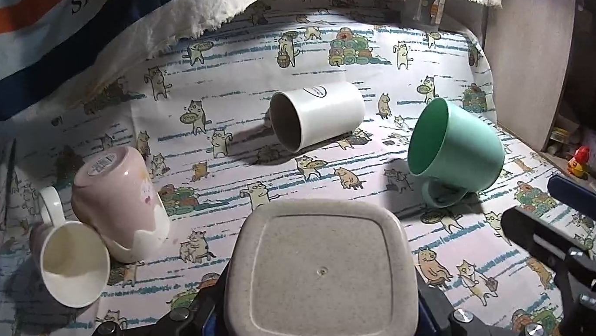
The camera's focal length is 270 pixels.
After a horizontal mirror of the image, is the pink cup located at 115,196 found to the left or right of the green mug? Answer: Right.
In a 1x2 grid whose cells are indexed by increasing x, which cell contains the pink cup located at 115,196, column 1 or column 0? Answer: Column 0.
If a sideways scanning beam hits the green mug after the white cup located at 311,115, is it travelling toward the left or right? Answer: Right.
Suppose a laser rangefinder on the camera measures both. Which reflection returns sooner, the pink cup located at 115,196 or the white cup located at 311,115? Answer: The pink cup.
